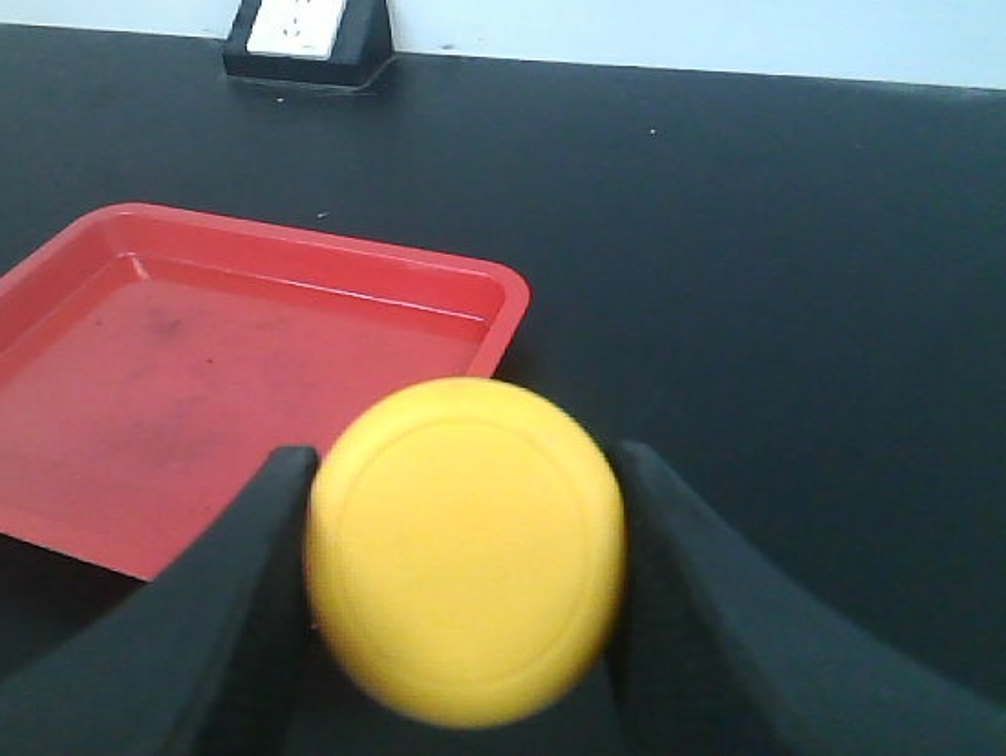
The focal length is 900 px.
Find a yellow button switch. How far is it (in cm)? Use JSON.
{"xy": [467, 522], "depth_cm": 10.3}
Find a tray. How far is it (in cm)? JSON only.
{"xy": [85, 416], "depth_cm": 51.5}
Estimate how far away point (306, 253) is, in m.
0.595
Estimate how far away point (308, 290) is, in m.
0.600
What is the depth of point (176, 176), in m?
0.744
